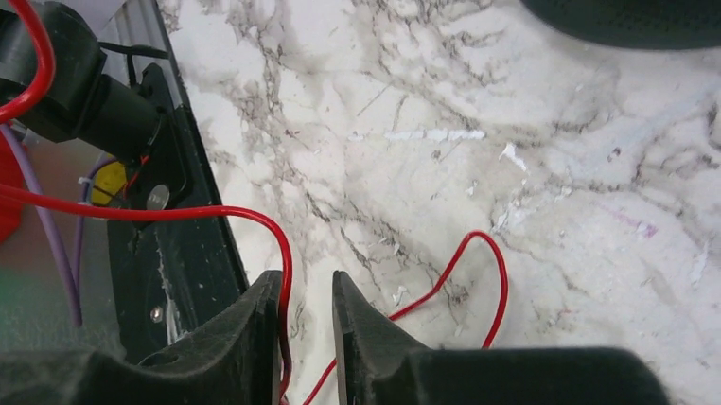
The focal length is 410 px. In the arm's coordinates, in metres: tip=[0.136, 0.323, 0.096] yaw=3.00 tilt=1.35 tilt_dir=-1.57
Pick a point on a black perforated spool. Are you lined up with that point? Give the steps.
Black perforated spool: pixel (660, 24)
Where the gripper would land, going straight down: (396, 321)
Offset right in the picture ≈ 0.145 m
Offset up in the picture ≈ 0.118 m
Picture right, in the arm's axes = (cos(yaw), sin(yaw)) = (cos(3.00), sin(3.00)) = (-0.990, 0.141)
Picture up, in the arm's axes = (-sin(yaw), cos(yaw)) = (-0.141, -0.990)
Move = offset right × picture right + offset up × picture up = 0.145 × (-0.990, 0.141) + 0.118 × (-0.141, -0.990) = (-0.160, -0.096) m
Goal = tip + move = (0.136, 0.323) + (-0.160, -0.096) = (-0.024, 0.227) m
Distance to move = √((-0.160)² + (-0.096)²) = 0.187 m
Lined up (within 0.02 m)? 0.187 ≥ 0.02, so no
